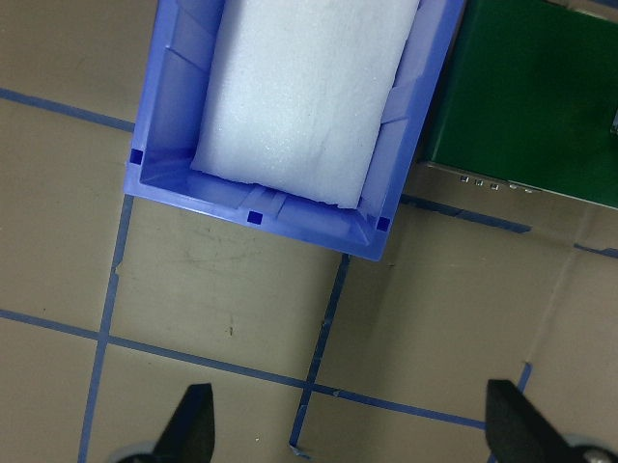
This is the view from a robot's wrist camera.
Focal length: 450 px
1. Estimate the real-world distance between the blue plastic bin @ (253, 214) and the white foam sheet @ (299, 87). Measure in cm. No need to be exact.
Roughly 15 centimeters
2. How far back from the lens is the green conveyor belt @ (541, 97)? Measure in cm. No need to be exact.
Roughly 38 centimeters
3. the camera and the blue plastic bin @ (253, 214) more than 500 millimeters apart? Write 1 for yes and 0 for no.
0
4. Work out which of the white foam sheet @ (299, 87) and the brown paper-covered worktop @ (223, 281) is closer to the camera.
The white foam sheet
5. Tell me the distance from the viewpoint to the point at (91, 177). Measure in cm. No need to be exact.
Roughly 46 centimeters
